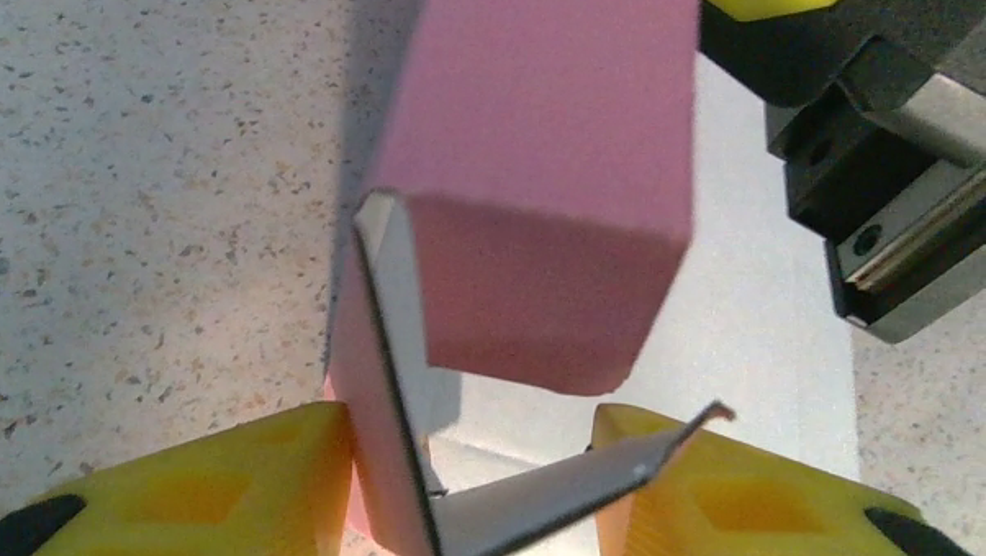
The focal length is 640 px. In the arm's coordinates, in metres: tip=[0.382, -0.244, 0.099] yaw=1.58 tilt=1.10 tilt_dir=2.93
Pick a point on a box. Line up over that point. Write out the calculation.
Box: pixel (546, 138)
Where the gripper would land: (470, 438)
Gap right in the picture: about -0.014 m, ignoring height (the point only appears right of the landing spot because of the viewpoint)
Gap up in the picture: about 0.016 m
Picture right, in the arm's axes = (cos(yaw), sin(yaw)) = (cos(1.58), sin(1.58)) = (-0.009, 1.000)
Picture up, in the arm's axes = (-sin(yaw), cos(yaw)) = (-1.000, -0.009)
Move = gap right * picture right + gap up * picture up = -0.014 * (-0.009, 1.000) + 0.016 * (-1.000, -0.009) = (-0.016, -0.014) m
Goal = tip + move = (0.382, -0.244) + (-0.016, -0.014) = (0.366, -0.258) m
Length of the move = sqrt((-0.016)^2 + (-0.014)^2) = 0.021 m
Lined up to begin with (within 0.02 m)? 0.021 >= 0.02, so no
